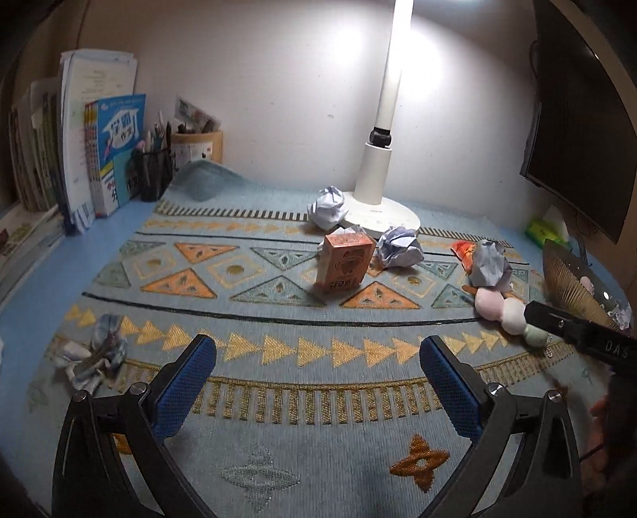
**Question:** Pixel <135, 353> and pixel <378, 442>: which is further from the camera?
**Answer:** When pixel <135, 353> and pixel <378, 442> are compared by camera distance, the farther is pixel <135, 353>.

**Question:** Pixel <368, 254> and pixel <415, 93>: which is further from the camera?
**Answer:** When pixel <368, 254> and pixel <415, 93> are compared by camera distance, the farther is pixel <415, 93>.

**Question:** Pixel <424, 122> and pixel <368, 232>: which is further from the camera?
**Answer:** When pixel <424, 122> and pixel <368, 232> are compared by camera distance, the farther is pixel <424, 122>.

